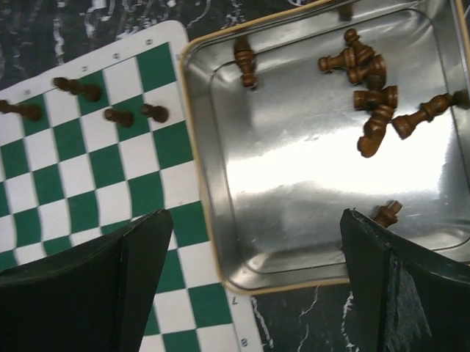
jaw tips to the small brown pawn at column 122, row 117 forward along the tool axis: 5.8 inches
